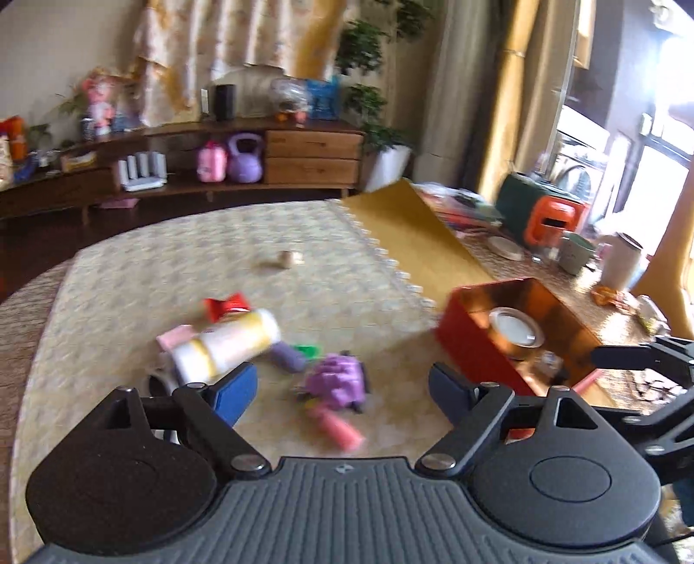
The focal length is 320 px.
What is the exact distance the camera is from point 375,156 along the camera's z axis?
1.69 metres

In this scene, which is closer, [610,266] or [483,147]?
[610,266]

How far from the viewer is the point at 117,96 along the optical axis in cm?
129.0

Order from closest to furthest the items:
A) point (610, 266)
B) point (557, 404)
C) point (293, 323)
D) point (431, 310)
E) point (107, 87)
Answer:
point (557, 404), point (293, 323), point (431, 310), point (610, 266), point (107, 87)

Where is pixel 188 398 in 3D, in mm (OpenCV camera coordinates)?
(-46, 32, 85)

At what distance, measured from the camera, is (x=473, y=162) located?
5.427 ft

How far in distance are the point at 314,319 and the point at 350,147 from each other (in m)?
1.47

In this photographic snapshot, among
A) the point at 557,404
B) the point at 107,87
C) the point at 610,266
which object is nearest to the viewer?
the point at 557,404

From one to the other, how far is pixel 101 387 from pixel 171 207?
1.65m

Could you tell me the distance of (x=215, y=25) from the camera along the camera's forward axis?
1.17 meters

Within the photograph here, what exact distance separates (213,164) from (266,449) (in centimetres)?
159.0

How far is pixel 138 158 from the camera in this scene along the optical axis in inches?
56.84

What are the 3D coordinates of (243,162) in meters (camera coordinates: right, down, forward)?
(-0.521, -0.655, 1.537)

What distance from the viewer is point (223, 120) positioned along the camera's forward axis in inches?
61.79

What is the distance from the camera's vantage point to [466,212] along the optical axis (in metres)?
0.66

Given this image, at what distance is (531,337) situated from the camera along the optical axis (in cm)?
37.1

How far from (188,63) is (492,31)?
5.383 feet

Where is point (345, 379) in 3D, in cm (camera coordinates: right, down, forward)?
(0.1, 7.8, 27.4)

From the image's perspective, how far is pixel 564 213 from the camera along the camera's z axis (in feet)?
2.00

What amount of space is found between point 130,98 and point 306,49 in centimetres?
104.6

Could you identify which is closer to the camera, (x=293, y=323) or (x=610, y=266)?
(x=293, y=323)

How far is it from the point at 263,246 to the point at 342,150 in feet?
4.26
